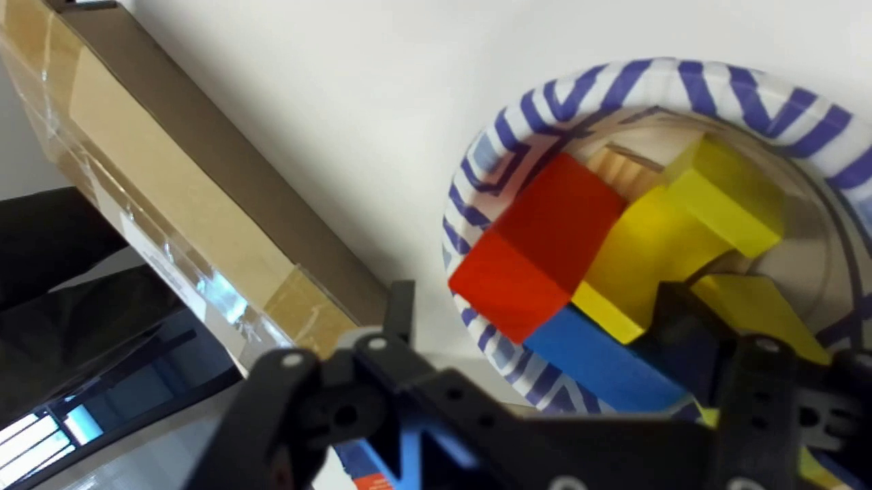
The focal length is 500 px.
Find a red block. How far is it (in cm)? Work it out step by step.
Location: (516, 278)
Edge pixels: (502, 213), (580, 281)
Size in the image = sqrt((580 - 502)^2 + (281 - 213)^2) = 103 px
Physical size: about 3.1 cm
Distance from the camera = focal length * physical size / size in the image = 500 * 3.1 / 103 = 15.0 cm
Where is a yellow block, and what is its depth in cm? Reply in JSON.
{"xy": [722, 188], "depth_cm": 13.6}
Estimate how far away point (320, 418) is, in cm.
11.1
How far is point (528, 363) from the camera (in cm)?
20.1
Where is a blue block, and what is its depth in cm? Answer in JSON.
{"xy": [570, 341], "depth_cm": 17.3}
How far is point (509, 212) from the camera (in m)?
0.153
